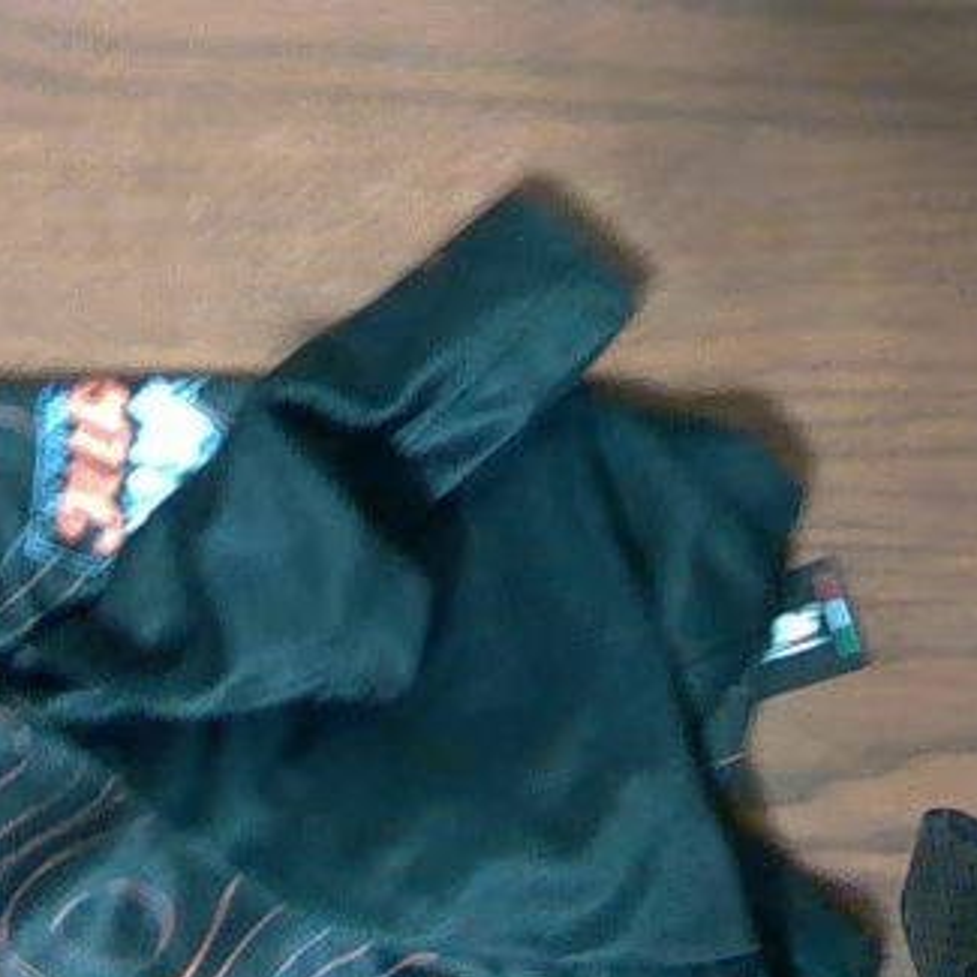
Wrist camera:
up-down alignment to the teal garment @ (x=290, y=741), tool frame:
down: 82 millimetres
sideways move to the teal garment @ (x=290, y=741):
left: 34 millimetres
